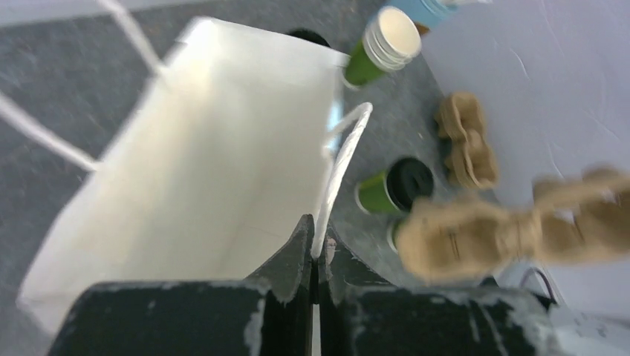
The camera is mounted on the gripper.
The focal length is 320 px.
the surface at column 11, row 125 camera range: 0.363m
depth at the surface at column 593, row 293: 0.769m
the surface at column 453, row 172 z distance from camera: 0.702m
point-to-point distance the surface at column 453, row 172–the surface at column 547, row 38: 0.312m
